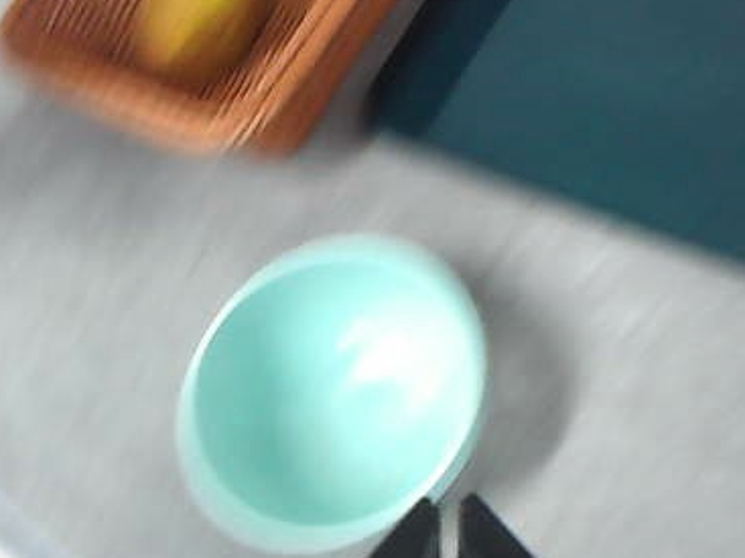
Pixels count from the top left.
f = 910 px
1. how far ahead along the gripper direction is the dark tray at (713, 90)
307mm
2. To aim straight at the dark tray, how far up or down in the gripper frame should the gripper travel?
15mm up
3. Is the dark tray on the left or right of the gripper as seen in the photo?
Right
